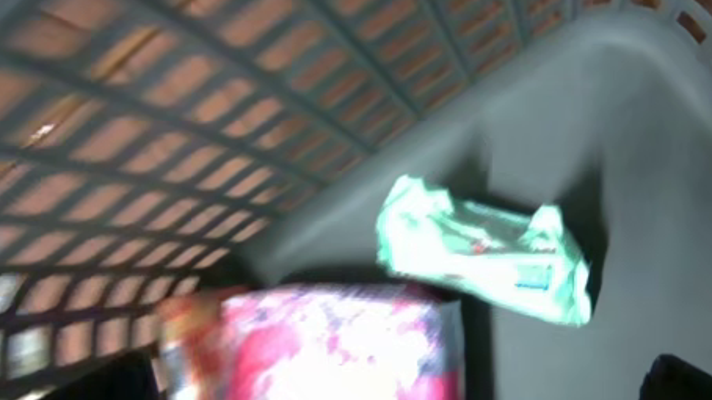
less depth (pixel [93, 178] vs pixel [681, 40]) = pixel [93, 178]
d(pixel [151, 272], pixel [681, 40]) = 0.327 meters
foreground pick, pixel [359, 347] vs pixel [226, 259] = pixel [359, 347]
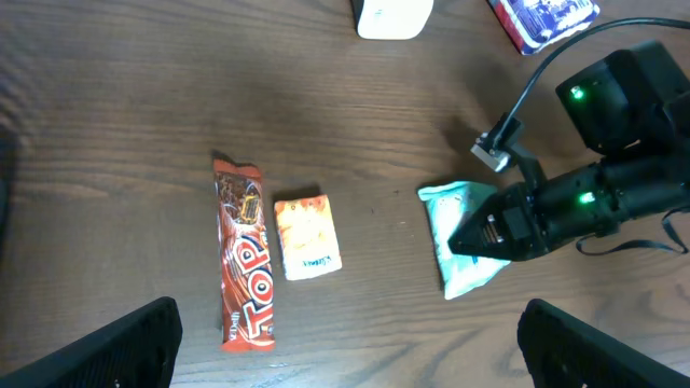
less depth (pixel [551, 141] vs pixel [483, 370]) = pixel [483, 370]
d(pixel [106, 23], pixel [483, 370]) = 0.547 meters
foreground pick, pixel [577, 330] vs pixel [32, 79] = pixel [577, 330]
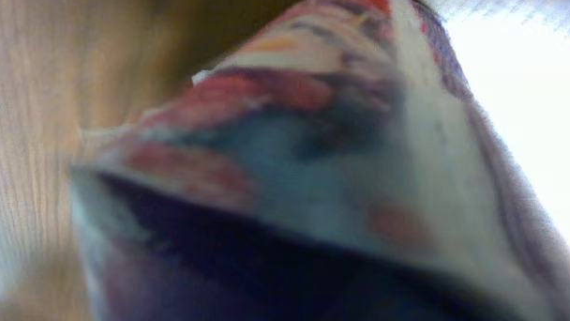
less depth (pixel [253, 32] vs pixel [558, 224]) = pixel [253, 32]
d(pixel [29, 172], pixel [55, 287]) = 0.190 meters
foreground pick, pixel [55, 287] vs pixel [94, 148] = pixel [94, 148]
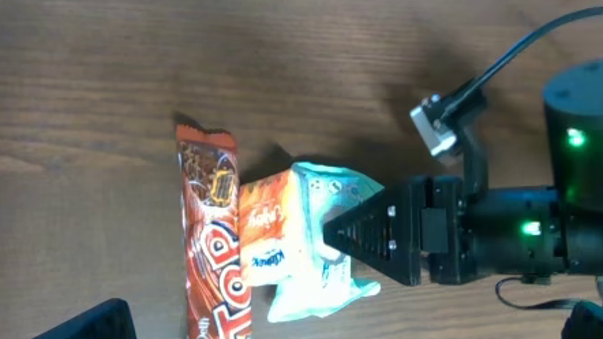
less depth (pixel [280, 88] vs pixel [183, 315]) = pixel [183, 315]
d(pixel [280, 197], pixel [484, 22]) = 0.305 meters
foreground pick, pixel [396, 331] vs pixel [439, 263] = pixel [439, 263]
